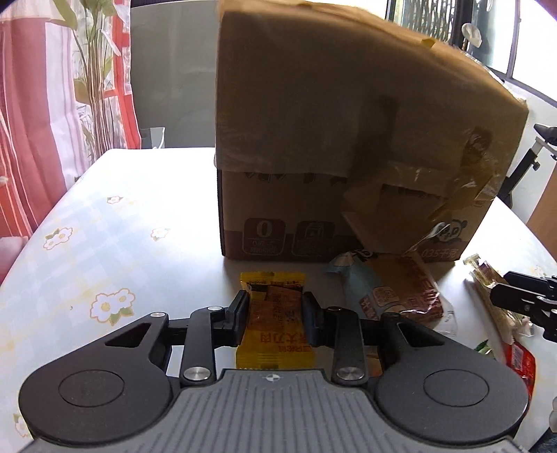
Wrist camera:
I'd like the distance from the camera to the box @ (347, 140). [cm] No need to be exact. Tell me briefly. Roughly 17 cm.
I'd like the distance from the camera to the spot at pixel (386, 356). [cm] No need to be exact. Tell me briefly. Roughly 8 cm.
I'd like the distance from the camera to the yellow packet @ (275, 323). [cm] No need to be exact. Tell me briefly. Roughly 14 cm.
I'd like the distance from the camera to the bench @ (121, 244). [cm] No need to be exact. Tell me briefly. Roughly 25 cm.
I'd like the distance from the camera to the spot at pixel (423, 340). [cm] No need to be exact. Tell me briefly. Roughly 8 cm.
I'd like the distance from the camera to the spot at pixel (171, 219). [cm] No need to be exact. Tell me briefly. Roughly 29 cm.
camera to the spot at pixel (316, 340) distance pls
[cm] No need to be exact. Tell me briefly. Maybe 10 cm.
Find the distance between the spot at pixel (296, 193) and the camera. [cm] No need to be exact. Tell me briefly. 20 cm from the camera.
